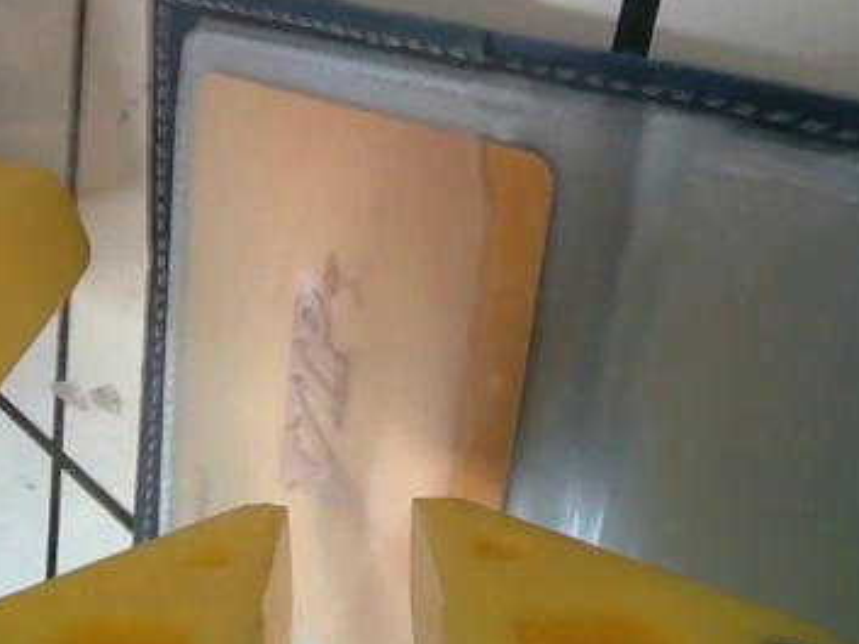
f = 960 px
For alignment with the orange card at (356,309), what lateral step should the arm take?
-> Right 0.1 centimeters.
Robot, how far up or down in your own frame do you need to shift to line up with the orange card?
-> Up 0.8 centimeters.
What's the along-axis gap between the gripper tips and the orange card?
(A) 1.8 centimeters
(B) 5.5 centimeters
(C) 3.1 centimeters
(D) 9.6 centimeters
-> (C) 3.1 centimeters
